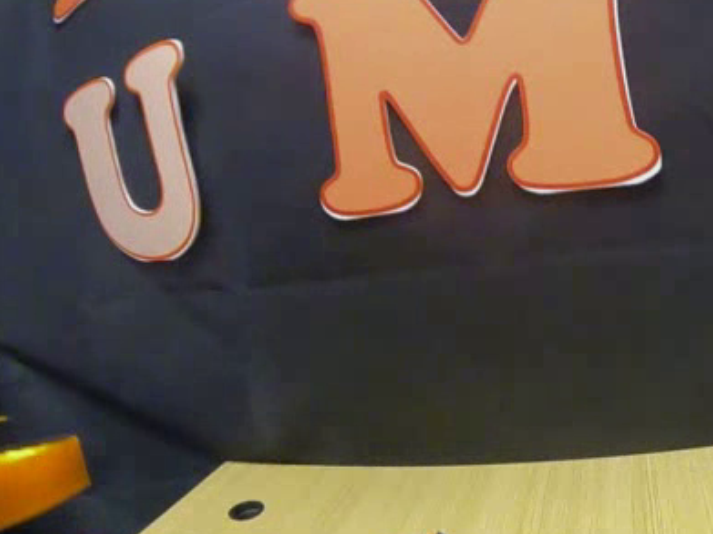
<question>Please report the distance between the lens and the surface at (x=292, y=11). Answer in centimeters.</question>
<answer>~61 centimeters</answer>
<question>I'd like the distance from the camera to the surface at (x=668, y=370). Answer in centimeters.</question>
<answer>~58 centimeters</answer>
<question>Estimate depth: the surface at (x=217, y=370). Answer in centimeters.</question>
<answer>~83 centimeters</answer>
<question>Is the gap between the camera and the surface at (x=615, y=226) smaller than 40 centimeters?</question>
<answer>no</answer>
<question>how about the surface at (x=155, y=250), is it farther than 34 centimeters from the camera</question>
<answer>yes</answer>
